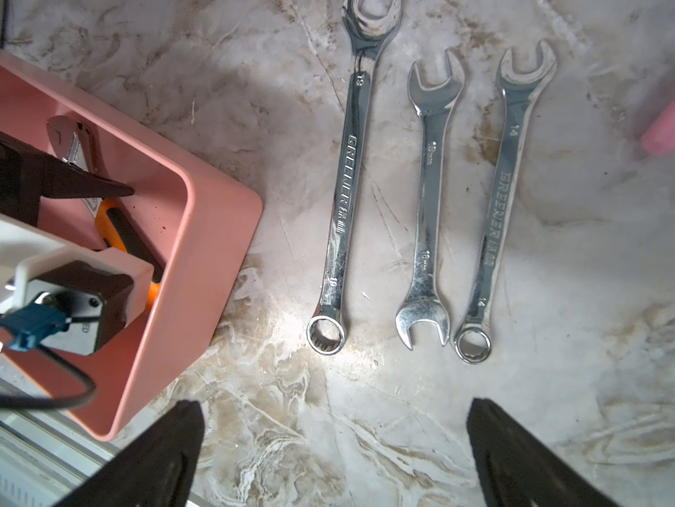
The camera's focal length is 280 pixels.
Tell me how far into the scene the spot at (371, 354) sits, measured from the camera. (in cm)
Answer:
20.5 cm.
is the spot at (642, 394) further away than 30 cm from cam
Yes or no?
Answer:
No.
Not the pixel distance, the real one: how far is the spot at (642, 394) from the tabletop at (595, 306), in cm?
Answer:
5.4 cm.
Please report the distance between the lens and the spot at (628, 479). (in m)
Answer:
0.172 m.
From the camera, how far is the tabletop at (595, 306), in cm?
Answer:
16.7 cm.
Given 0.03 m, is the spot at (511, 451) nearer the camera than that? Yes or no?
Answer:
No.
